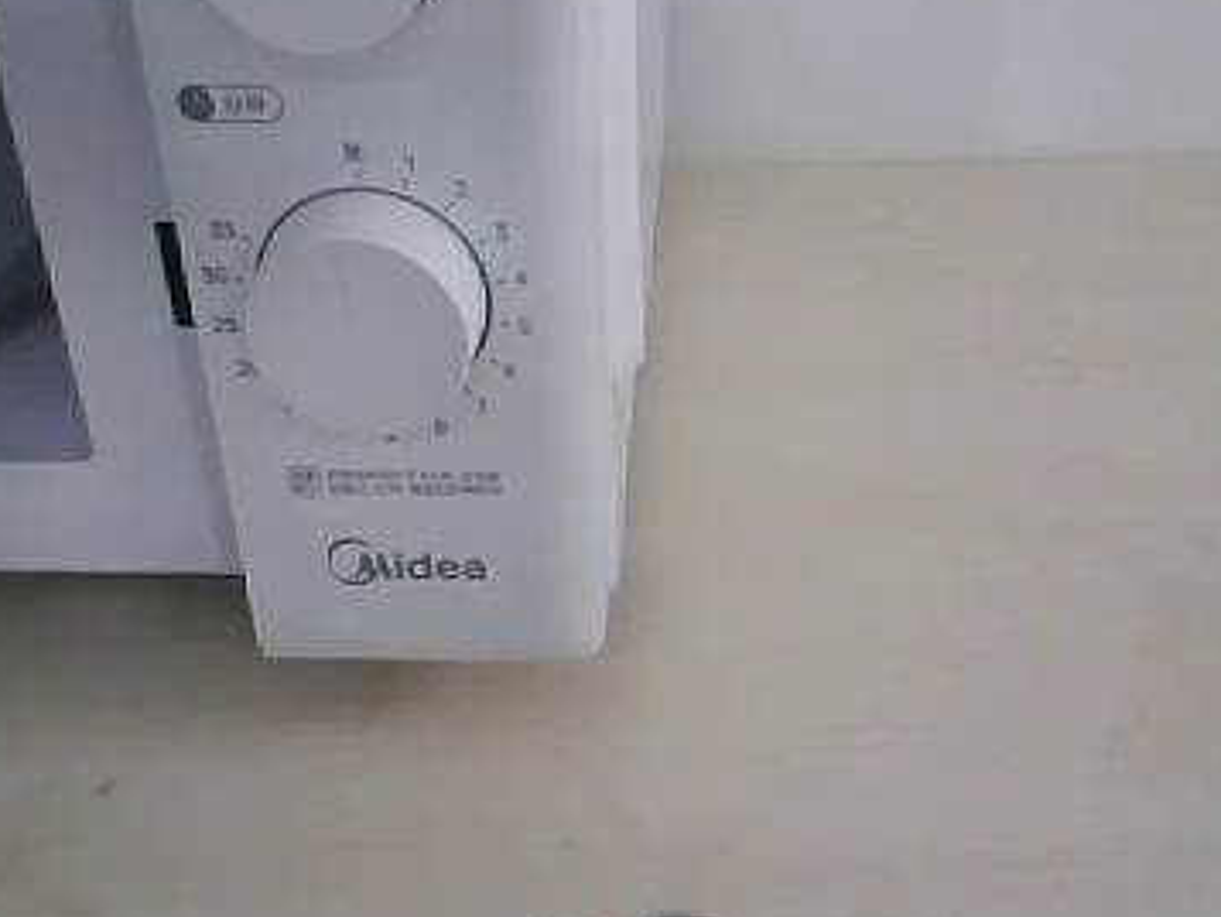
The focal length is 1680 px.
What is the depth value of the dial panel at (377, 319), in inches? 12.6 in
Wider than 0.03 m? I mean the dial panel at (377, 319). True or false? True
